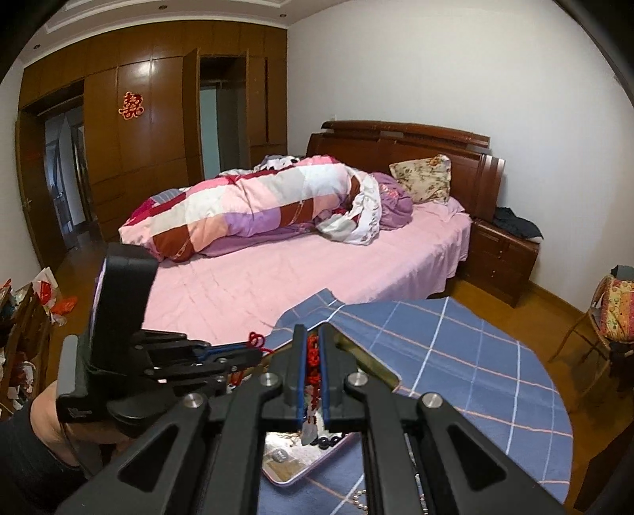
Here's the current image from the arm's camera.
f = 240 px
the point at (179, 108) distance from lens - 1.93 m
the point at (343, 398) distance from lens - 0.07 m
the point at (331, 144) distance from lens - 2.27 m
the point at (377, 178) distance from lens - 1.27 m
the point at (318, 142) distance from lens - 2.39 m
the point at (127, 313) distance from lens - 0.09 m
